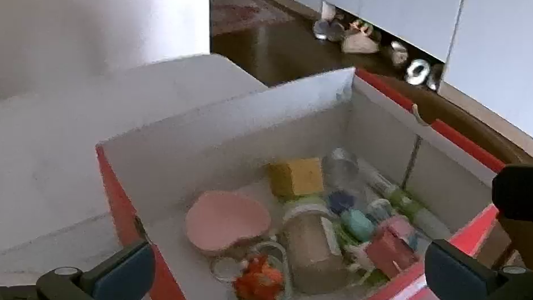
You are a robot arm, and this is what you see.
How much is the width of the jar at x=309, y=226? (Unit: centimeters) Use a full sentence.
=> From the image, the width of the jar at x=309, y=226 is estimated at 4.2 centimeters.
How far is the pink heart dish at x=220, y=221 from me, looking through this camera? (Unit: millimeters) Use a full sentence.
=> Seen from the camera, the pink heart dish at x=220, y=221 lies at a depth of 362 millimeters.
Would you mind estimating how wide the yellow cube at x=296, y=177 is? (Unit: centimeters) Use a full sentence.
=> Edge to edge, the yellow cube at x=296, y=177 spans 3.2 centimeters.
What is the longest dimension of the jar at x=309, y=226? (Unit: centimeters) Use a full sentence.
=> At full length, the jar at x=309, y=226 measures close to 7.9 centimeters.
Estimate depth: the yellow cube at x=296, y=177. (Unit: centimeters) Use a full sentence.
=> The camera sees the yellow cube at x=296, y=177 at a depth of 36.0 centimeters.
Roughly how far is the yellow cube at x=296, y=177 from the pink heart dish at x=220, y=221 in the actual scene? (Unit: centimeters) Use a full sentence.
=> The distance separating the yellow cube at x=296, y=177 and the pink heart dish at x=220, y=221 is roughly 7.6 centimeters.
